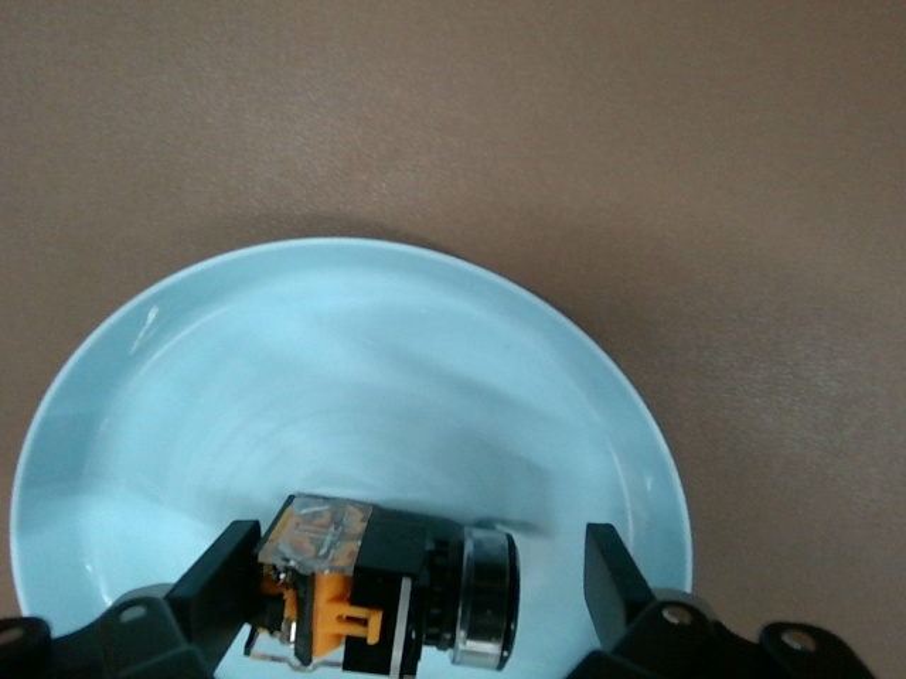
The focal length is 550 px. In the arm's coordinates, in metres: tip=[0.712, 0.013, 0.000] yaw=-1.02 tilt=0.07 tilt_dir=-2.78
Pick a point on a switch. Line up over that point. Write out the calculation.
Switch: pixel (382, 582)
Spot straight below the gripper: (423, 552)
Gap right in the image ≈ -0.007 m
Gap up in the image ≈ 0.010 m, after correcting for the viewing angle (in raw pixels, the point is below the landing spot)
Image right, in the arm's axes = (cos(yaw), sin(yaw)) = (cos(-1.02), sin(-1.02)) = (0.523, -0.852)
Image up, in the arm's axes = (-sin(yaw), cos(yaw)) = (0.852, 0.523)
Move = gap right · image right + gap up · image up = -0.007 · (0.523, -0.852) + 0.010 · (0.852, 0.523) = (0.005, 0.011) m
Target = tip + move = (0.712, 0.013) + (0.005, 0.011) = (0.717, 0.024) m
Length of the move = √(0.005² + 0.011²) = 0.012 m
Already lined up (within 0.02 m)? 0.012 < 0.02, so yes
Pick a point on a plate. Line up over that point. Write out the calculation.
Plate: pixel (356, 354)
Spot straight below the gripper: (423, 552)
Gap right in the image ≈ -0.016 m
Gap up in the image ≈ 0.062 m
Image right, in the arm's axes = (cos(yaw), sin(yaw)) = (cos(-1.02), sin(-1.02)) = (0.523, -0.852)
Image up, in the arm's axes = (-sin(yaw), cos(yaw)) = (0.852, 0.523)
Move = gap right · image right + gap up · image up = -0.016 · (0.523, -0.852) + 0.062 · (0.852, 0.523) = (0.044, 0.046) m
Target = tip + move = (0.712, 0.013) + (0.044, 0.046) = (0.756, 0.059) m
Length of the move = √(0.044² + 0.046²) = 0.064 m
Already lined up (within 0.02 m)? 0.064 ≥ 0.02, so no
